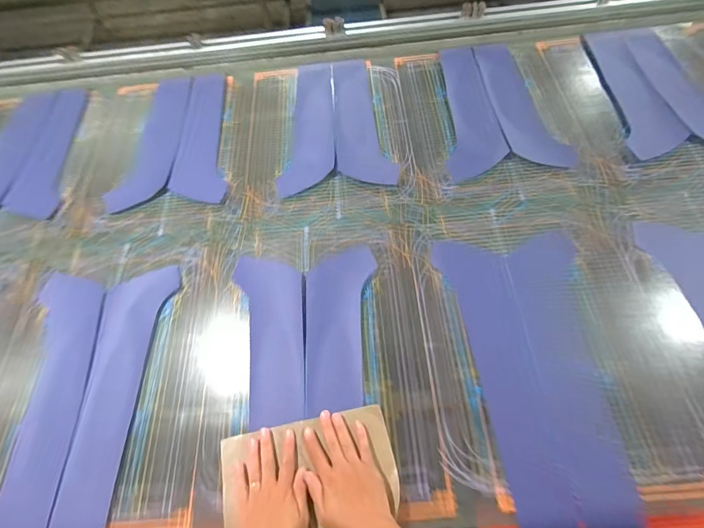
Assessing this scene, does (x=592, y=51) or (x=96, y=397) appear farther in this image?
(x=592, y=51)

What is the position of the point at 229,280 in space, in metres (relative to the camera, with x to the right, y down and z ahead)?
(-0.250, 0.033, 0.737)

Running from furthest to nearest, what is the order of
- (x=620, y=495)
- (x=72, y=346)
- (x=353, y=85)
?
(x=353, y=85) → (x=72, y=346) → (x=620, y=495)

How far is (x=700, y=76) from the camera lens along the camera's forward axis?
3.040 ft

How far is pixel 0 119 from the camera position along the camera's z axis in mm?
1076

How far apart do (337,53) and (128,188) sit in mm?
686

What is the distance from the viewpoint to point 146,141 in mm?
927

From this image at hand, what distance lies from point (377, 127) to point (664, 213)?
64.2 cm

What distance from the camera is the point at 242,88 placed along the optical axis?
1015 millimetres

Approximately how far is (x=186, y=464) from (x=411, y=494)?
1.185ft

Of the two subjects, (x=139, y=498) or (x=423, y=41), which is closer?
(x=139, y=498)

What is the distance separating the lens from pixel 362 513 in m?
0.489

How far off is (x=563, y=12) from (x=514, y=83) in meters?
0.354

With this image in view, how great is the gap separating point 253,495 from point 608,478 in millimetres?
524

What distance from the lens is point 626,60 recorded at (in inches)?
38.08

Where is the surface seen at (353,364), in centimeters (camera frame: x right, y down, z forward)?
(0.2, 17.4, 62.5)

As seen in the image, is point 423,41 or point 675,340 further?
point 423,41

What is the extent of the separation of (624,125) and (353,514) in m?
0.997

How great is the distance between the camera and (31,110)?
3.560ft

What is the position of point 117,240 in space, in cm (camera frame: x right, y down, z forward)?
(-52.5, -5.2, 80.9)

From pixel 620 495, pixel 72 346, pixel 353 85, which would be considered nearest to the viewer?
pixel 620 495

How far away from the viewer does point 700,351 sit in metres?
0.610

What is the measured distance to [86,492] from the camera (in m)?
0.593
